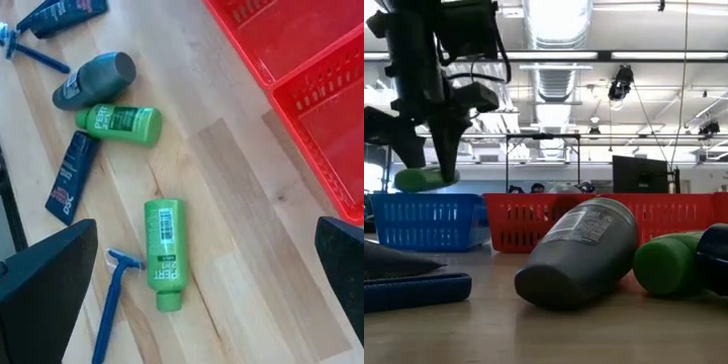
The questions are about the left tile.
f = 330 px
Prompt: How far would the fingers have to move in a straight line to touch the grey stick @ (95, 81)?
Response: About 10.8 inches straight-line.

